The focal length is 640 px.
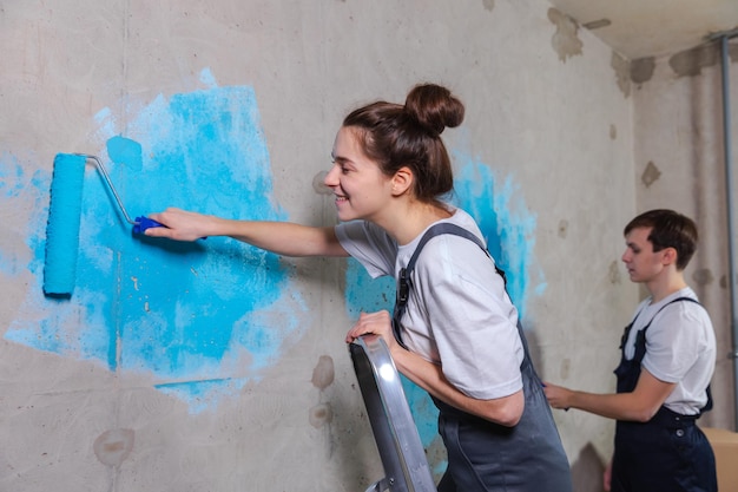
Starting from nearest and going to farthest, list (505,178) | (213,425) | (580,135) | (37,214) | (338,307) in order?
(37,214) < (213,425) < (338,307) < (505,178) < (580,135)

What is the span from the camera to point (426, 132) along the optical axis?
4.36 ft

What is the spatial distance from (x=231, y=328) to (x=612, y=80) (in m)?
2.75

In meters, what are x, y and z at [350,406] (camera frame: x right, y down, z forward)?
(-0.05, 0.45, 1.79)

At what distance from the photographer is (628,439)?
212 cm

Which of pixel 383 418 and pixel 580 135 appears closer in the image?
pixel 383 418

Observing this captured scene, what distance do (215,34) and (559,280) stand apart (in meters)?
1.93

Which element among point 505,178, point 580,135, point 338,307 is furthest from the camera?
point 580,135

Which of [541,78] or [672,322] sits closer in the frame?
[672,322]

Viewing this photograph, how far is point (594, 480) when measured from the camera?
309 cm

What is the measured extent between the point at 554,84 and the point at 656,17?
682 mm

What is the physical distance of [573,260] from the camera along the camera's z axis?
2986 millimetres

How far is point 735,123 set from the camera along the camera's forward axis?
329 centimetres

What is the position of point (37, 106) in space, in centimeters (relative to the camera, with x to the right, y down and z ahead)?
(-62, -26, 118)

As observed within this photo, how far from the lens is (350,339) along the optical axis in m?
1.18

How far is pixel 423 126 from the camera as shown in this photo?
1.32 meters

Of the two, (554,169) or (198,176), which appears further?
(554,169)

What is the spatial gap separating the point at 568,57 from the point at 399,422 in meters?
2.50

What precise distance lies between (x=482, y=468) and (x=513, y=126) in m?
1.63

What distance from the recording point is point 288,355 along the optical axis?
1.63 metres

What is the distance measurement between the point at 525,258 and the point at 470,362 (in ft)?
4.98

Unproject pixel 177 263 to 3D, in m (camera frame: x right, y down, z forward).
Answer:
(-0.42, 0.04, 1.41)

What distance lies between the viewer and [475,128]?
237 cm
